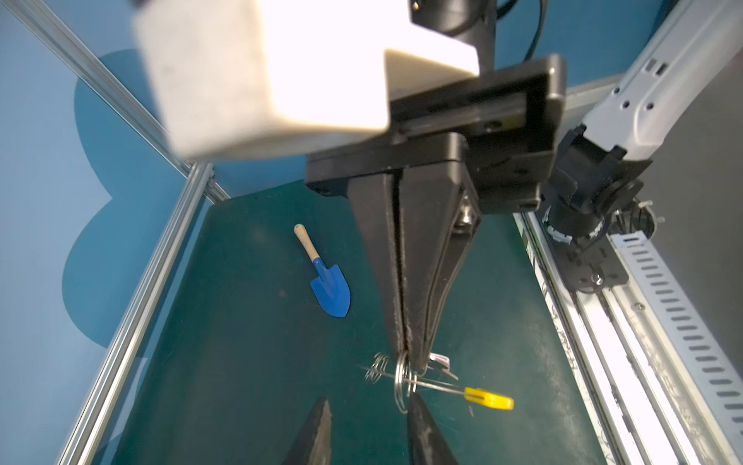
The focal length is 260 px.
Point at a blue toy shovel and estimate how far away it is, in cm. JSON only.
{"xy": [329, 285], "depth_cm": 46.5}
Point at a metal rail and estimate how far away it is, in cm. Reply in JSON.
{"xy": [83, 441], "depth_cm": 38.7}
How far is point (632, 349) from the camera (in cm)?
31.3
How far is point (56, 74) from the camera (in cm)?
44.9
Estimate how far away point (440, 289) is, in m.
0.116
